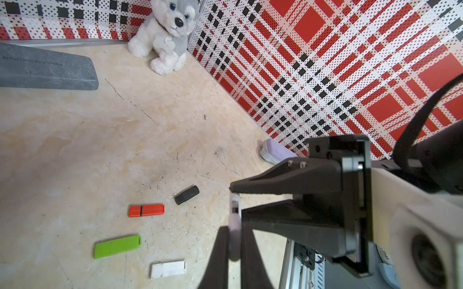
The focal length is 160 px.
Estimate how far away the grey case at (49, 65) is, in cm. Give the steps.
Actual size ≈ 7.0 cm
Endpoints: (48, 88), (50, 50)
Size in pixels = √((50 - 48)² + (88 - 50)²) = 38 px
Distance = focal length · actual size / size in pixels = 160 · 7.0 / 38 = 29.5 cm
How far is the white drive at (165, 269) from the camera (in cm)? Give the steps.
Actual size ≈ 5.5 cm
Endpoints: (150, 271), (185, 267)
Size in pixels = √((185 - 150)² + (271 - 267)²) = 35 px
Distance = focal length · actual size / size in pixels = 160 · 5.5 / 35 = 25.1 cm
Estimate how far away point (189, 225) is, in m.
0.329
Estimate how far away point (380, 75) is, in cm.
51.3
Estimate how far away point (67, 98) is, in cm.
31.6
